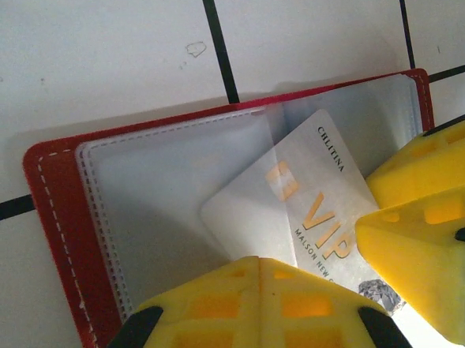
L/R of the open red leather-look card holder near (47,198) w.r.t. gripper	left
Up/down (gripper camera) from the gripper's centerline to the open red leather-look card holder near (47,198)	up
